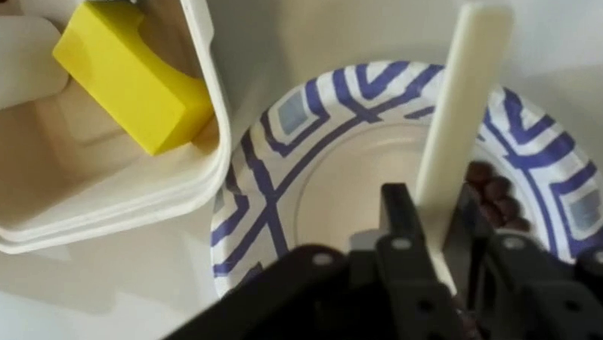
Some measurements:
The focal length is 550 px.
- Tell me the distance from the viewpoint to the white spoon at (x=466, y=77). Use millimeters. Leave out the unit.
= 136
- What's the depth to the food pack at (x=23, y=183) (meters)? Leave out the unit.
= 0.276
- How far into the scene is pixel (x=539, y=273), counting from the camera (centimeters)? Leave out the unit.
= 11.4
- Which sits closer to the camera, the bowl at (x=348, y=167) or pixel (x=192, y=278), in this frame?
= bowl at (x=348, y=167)
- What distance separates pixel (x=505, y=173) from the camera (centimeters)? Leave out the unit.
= 20.3
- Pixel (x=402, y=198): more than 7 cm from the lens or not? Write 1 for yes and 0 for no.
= 1
